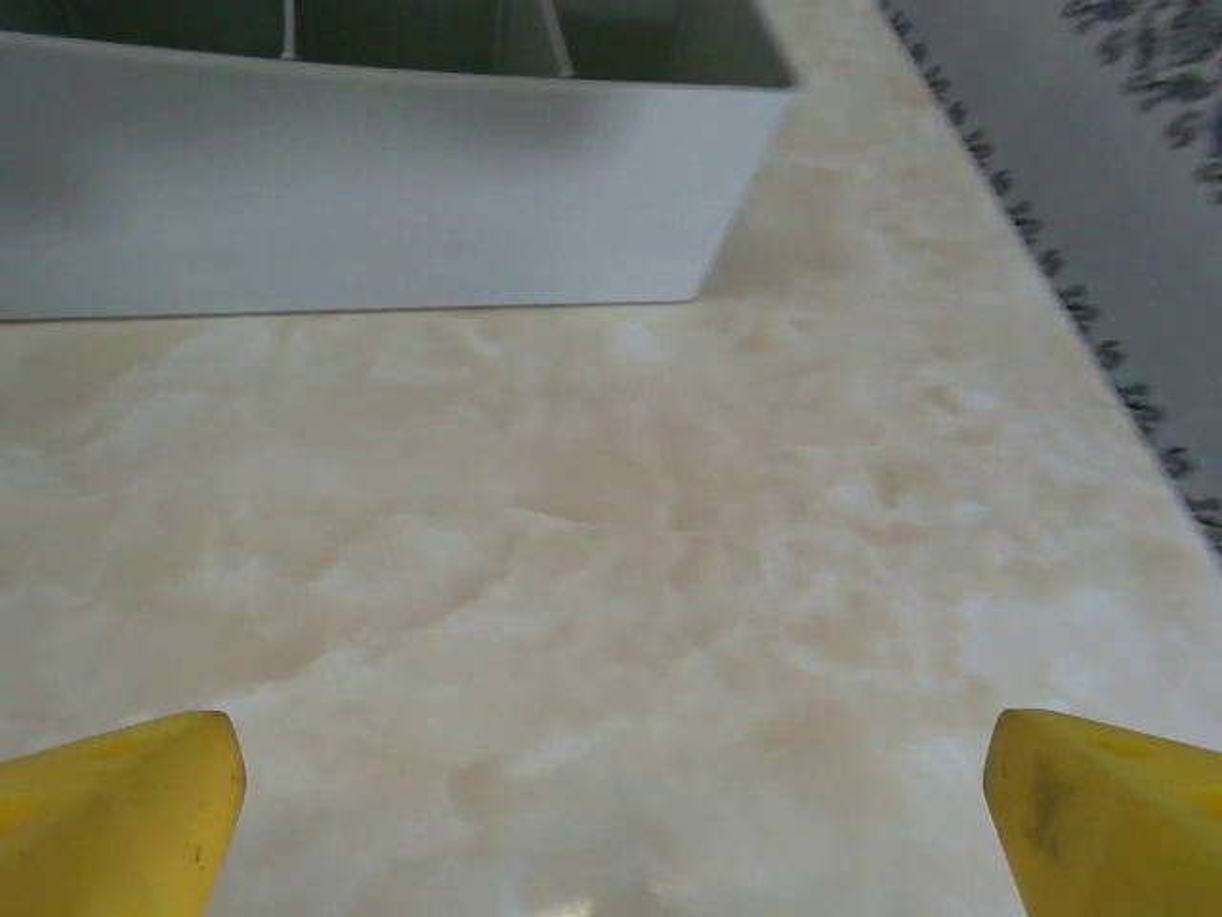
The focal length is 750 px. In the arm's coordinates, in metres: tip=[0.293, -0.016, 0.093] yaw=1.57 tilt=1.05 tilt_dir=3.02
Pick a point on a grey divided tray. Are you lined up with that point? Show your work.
Grey divided tray: at (210, 157)
Going straight down, the gripper lands at: (534, 838)
Offset right in the picture ≈ -0.086 m
Offset up in the picture ≈ 0.126 m
Picture right, in the arm's axes = (cos(yaw), sin(yaw)) = (cos(1.57), sin(1.57)) = (0.001, 1.000)
Picture up, in the arm's axes = (-sin(yaw), cos(yaw)) = (-1.000, 0.001)
Move = offset right × picture right + offset up × picture up = -0.086 × (0.001, 1.000) + 0.126 × (-1.000, 0.001) = (-0.126, -0.086) m
Goal = tip + move = (0.293, -0.016) + (-0.126, -0.086) = (0.167, -0.102) m
Length of the move = √((-0.126)² + (-0.086)²) = 0.153 m
Lined up (within 0.02 m)? 0.153 ≥ 0.02, so no
